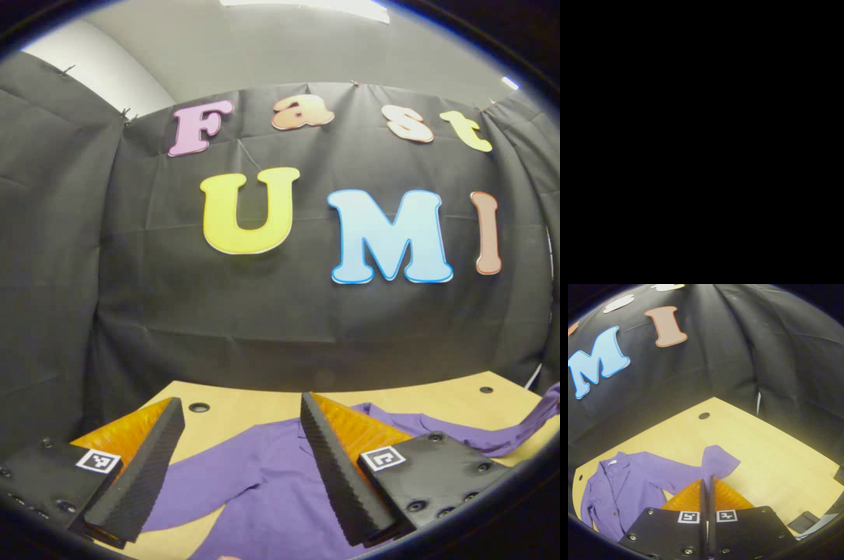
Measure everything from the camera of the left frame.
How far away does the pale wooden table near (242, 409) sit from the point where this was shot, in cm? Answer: 57.5 cm.
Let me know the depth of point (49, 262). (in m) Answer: 0.624 m.
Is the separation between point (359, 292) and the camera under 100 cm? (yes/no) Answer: Yes.
